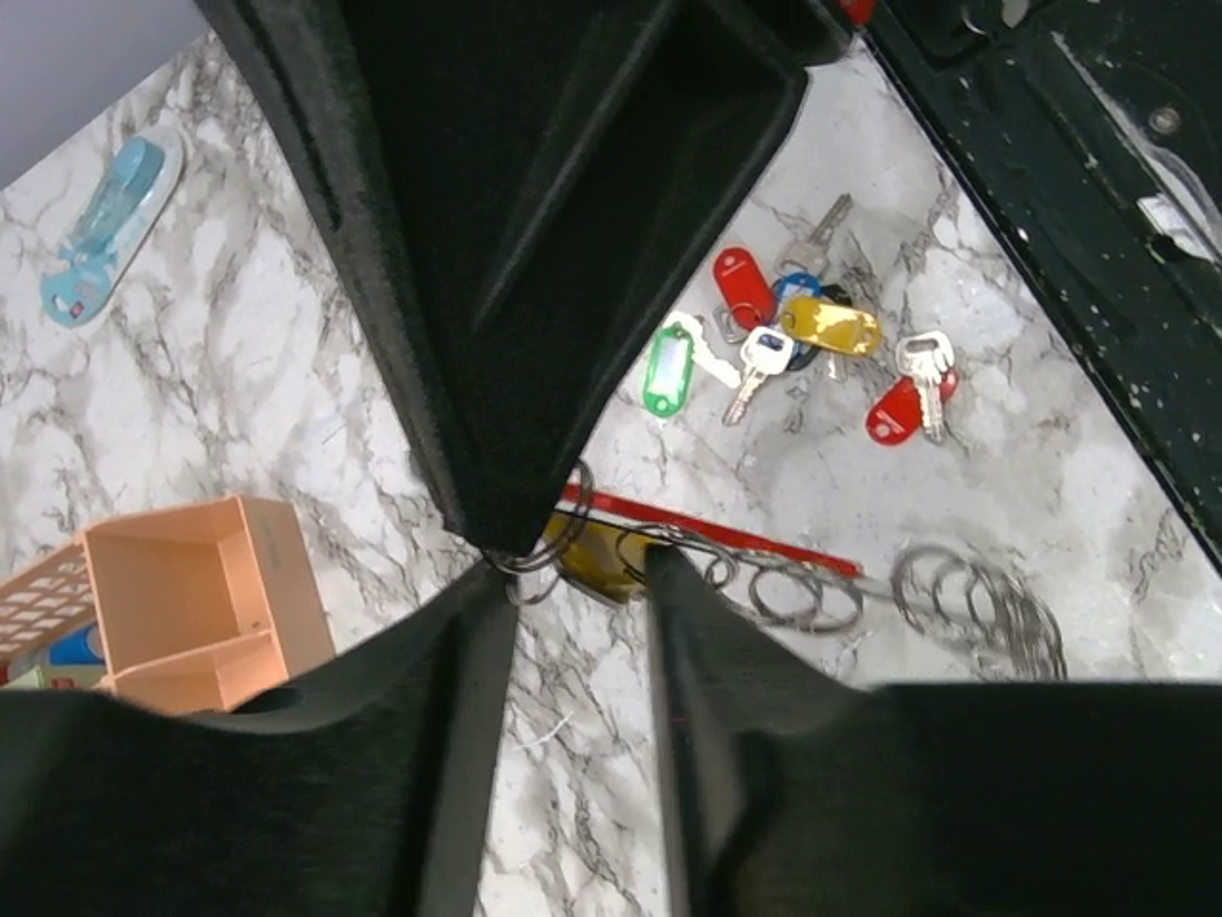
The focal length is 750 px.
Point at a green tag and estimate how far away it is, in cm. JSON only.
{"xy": [669, 373], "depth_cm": 39.3}
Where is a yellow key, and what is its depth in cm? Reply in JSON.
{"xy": [842, 329], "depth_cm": 36.2}
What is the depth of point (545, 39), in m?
0.092
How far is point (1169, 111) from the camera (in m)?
0.334
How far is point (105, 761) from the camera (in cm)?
3.7
